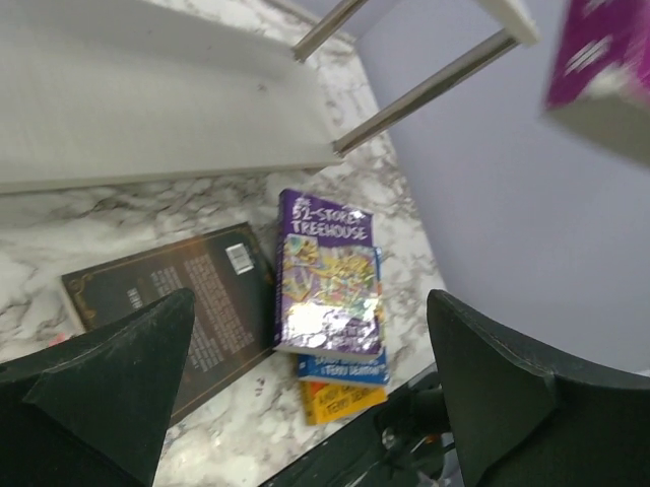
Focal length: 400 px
### Does pixel (568,247) or pixel (182,94) sit farther from the camera?
Pixel (568,247)

### From where this photo was taken, how far away is pixel (212,322)?
0.38 meters

### Distance from camera: which is greater, pixel (380,401) or pixel (15,97)?
Pixel (380,401)

### what is distance between pixel (182,94) and pixel (568,247)
0.69 meters

### How far back from the lens is pixel (20,68)?
0.30 meters

### Estimate the distance from the camera to pixel (91,424).
0.08 meters

